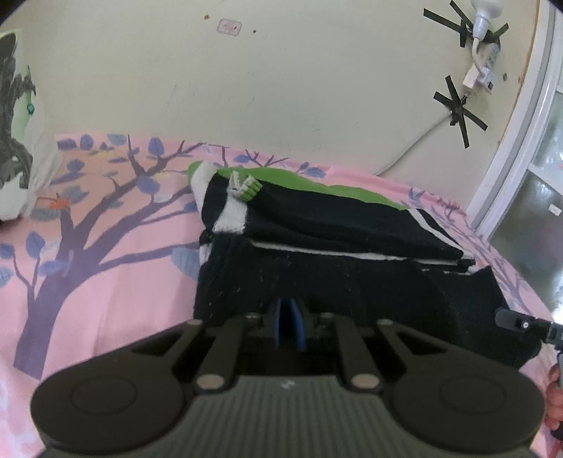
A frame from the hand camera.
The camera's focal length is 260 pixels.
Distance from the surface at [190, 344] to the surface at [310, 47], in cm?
About 44.6 cm
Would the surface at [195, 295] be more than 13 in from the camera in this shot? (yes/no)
No
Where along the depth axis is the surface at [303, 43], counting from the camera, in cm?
About 33.5 cm
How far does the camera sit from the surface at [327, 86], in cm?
About 39.4 cm
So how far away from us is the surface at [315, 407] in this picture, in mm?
About 50 mm
